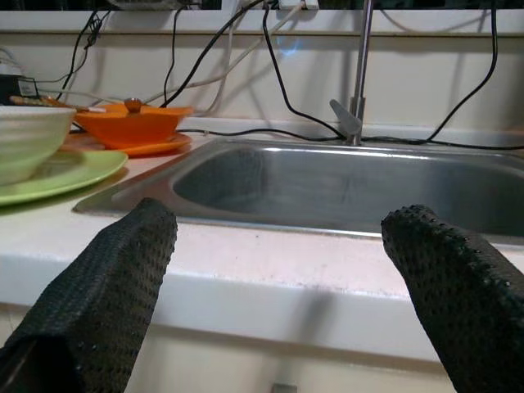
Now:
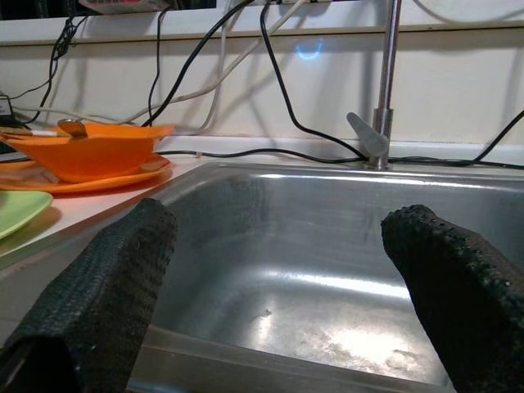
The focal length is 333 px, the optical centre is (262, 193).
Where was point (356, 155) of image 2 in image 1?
[336, 135]
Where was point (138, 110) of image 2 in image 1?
[154, 93]
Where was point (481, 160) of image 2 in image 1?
[432, 139]
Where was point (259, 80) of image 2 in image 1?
[258, 71]
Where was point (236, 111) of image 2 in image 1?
[237, 97]
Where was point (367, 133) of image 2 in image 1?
[345, 116]
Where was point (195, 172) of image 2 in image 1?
[209, 145]
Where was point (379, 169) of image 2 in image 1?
[354, 145]
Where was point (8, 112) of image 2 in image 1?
[34, 93]
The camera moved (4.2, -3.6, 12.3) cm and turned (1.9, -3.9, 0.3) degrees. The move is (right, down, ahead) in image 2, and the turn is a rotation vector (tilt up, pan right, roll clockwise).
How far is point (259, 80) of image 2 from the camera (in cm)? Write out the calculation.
In image 1: (258, 71)
Lens distortion: small
Corrected for the turn = (258, 71) rotated by (-1.9, 3.9, -0.3) degrees = (280, 83)
Shift in x = 280 − 259 = 21 px
Pixels from centre = 280 − 262 = 18 px
Depth = (focal length × move right − pixels from centre × move ahead) / shift = (333 × 4.2 − 18 × 12.3) / 21 = (1398.6 − 221.4) / 21 = 1177.2 / 21 = 56.1 cm
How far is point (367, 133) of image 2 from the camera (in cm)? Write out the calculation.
In image 1: (345, 116)
Lens distortion: small
Corrected for the turn = (345, 116) rotated by (-1.9, 3.9, -0.3) degrees = (368, 126)
Shift in y = 126 − 133 = -7 px, too small to triangulate
Depth by eye ≈ 46.3 cm
